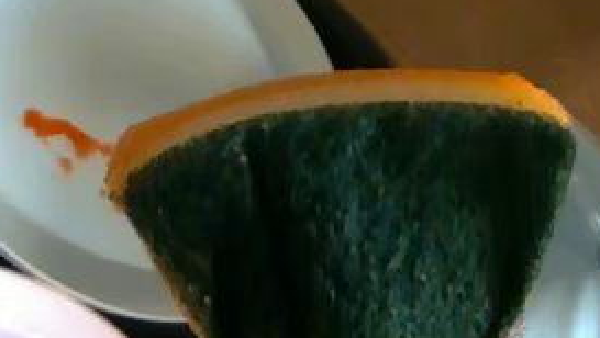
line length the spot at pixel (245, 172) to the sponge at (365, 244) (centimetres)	1.7
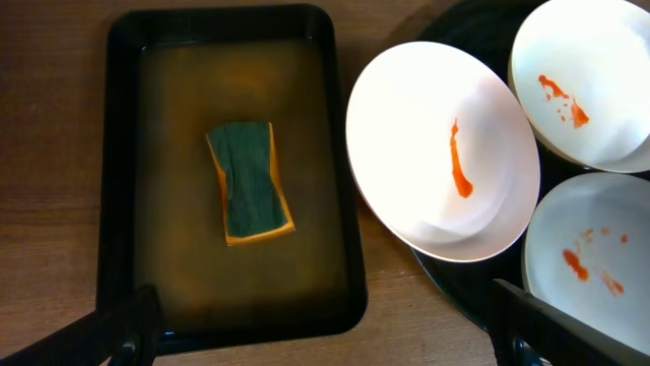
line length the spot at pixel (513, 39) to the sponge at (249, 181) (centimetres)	31.0
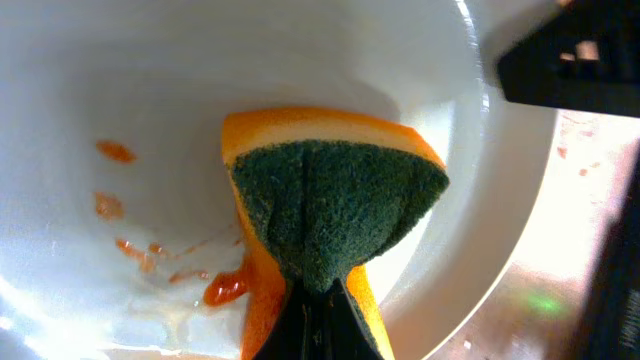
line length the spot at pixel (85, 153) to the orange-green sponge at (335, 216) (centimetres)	6.8
